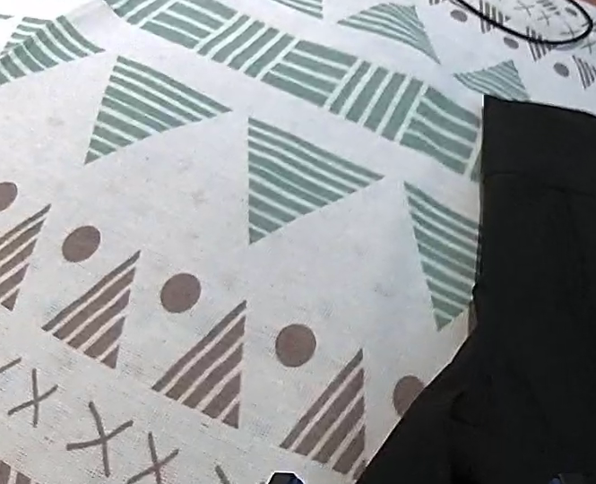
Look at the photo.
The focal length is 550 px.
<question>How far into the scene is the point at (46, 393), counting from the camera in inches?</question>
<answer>around 6.2 inches</answer>
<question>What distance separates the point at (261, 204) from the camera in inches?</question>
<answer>around 8.8 inches</answer>
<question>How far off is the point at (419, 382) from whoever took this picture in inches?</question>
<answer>around 7.4 inches</answer>
